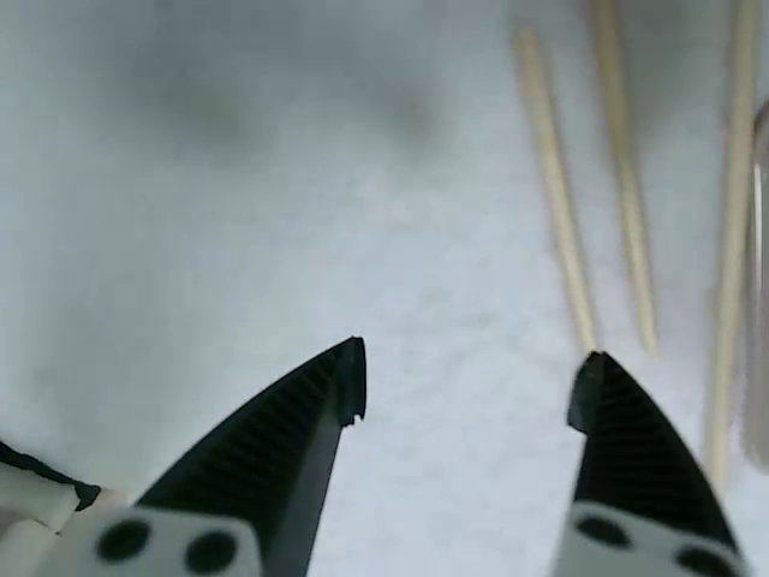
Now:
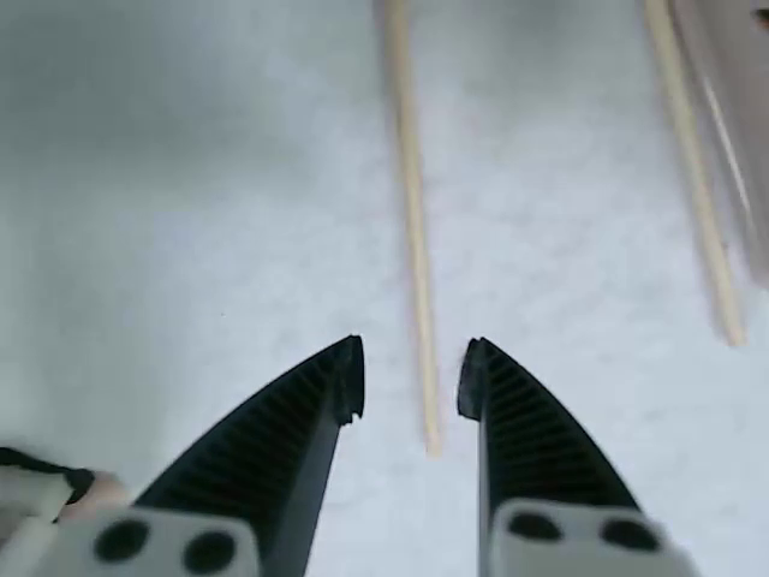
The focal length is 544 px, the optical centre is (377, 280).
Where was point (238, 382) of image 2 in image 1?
hidden
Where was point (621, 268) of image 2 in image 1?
hidden
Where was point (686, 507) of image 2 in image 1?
out of view
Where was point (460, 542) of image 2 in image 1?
out of view
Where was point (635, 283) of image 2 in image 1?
hidden
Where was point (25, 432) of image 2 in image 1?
[34, 448]
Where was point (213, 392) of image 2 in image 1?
hidden
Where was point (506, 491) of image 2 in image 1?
on the gripper
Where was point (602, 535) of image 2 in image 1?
on the gripper
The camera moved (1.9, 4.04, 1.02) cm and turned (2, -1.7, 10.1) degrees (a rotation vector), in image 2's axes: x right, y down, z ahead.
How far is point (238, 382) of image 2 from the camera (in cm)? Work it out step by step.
In image 1: hidden, so can't triangulate
Depth ≈ 20.7 cm
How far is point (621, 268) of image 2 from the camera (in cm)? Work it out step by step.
In image 1: hidden, so can't triangulate
Depth ≈ 19.9 cm
